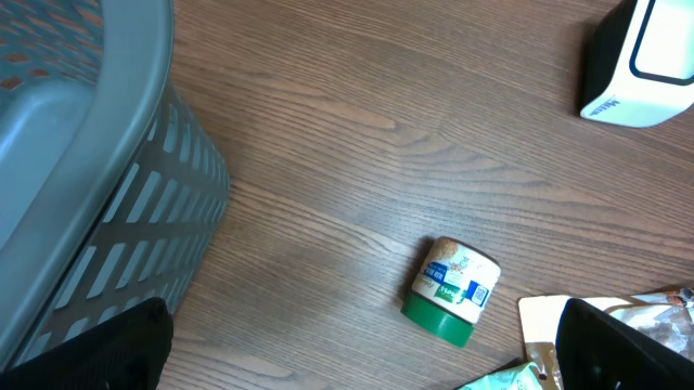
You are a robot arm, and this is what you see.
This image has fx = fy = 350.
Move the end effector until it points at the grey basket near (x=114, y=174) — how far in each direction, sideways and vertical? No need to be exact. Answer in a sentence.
In the plane perpendicular to the gripper's axis, the tool must move to align with the grey basket near (x=114, y=174) by 66 mm left and 34 mm up.
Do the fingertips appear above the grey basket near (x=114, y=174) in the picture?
No.
